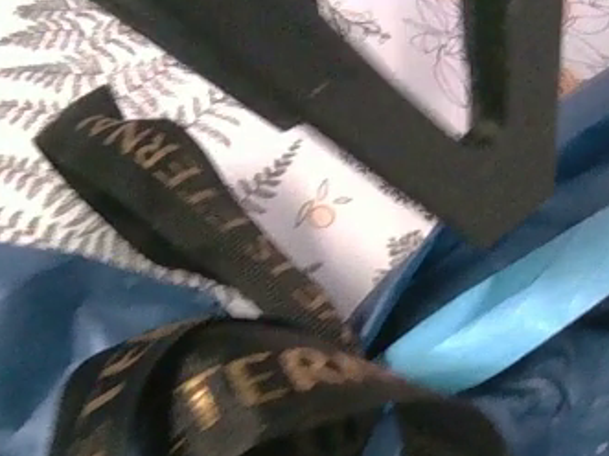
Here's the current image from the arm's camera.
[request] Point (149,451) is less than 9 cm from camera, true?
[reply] No.
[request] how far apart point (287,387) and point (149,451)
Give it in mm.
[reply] Approx. 22 mm.
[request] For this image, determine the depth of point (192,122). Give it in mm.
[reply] Approx. 248 mm.
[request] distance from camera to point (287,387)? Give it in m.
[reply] Approx. 0.12 m.
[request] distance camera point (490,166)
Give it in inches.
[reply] Approx. 4 in.
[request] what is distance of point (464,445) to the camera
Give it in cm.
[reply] Approx. 13 cm.
